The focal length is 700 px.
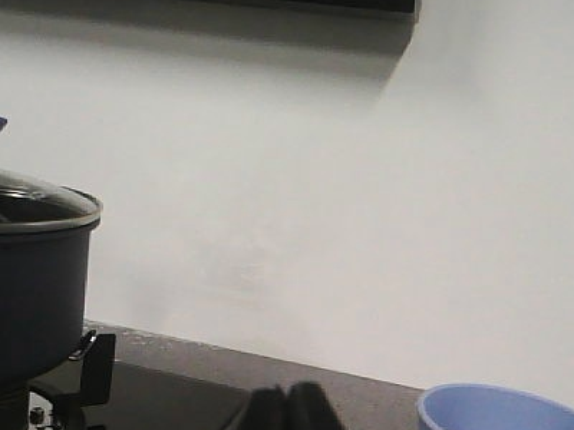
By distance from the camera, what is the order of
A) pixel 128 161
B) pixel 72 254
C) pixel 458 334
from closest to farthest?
pixel 72 254
pixel 458 334
pixel 128 161

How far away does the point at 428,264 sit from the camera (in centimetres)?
60.9

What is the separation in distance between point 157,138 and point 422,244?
0.259 metres

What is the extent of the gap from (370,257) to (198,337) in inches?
7.21

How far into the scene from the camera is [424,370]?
0.620 meters

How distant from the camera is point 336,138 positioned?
0.614 metres

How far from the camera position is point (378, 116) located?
1.983ft

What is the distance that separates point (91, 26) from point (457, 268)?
1.291ft

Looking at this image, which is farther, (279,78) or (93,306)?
(93,306)

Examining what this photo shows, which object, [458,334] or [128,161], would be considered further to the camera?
[128,161]

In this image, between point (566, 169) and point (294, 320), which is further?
point (294, 320)

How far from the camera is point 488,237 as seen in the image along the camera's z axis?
59.4cm

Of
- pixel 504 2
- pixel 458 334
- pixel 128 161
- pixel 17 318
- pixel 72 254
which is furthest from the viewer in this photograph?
pixel 128 161

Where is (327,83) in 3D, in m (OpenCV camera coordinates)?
(0.035, -0.113, 0.611)

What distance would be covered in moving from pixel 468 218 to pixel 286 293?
175mm

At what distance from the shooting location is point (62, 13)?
0.657 metres

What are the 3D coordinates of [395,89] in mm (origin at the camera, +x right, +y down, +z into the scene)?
(91, -106, 598)

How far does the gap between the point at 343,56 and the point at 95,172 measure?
255 mm

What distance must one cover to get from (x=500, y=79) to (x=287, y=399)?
1.699ft

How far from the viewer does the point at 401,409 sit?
0.548m

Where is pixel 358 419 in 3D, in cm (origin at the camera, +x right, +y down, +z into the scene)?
(5.3, 15.4, 52.2)

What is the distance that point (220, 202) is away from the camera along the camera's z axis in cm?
64.4

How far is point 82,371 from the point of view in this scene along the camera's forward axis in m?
0.454
